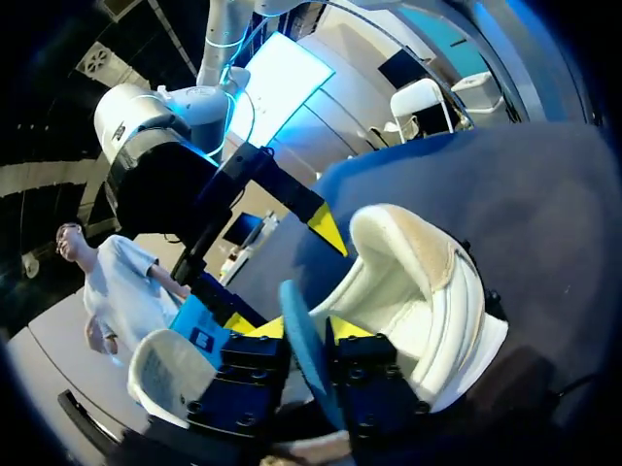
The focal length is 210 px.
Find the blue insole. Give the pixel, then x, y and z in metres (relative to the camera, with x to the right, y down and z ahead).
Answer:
(305,359), at (-0.002, 0.051, 0.075)

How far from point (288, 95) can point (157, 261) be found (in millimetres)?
1575

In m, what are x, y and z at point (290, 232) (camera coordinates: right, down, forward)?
(-0.064, -0.017, 0.680)

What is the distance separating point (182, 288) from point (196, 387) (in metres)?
0.91

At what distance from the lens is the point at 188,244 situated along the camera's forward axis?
0.15m

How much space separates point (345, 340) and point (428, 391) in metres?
0.04

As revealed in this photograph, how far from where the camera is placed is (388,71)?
5.463 ft

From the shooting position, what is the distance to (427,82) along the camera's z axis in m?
0.67

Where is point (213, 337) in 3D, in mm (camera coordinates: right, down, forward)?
(-224, 232, 401)

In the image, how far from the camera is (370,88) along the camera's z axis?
184.0 centimetres

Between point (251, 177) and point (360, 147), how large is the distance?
2.15 meters

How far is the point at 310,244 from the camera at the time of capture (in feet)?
1.52

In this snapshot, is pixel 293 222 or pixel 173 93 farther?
pixel 293 222

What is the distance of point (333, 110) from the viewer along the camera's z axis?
5.920 feet

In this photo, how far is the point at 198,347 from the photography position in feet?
1.12

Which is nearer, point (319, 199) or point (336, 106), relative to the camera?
point (319, 199)

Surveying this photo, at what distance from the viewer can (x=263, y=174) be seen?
0.478ft

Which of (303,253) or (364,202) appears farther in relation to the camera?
(303,253)
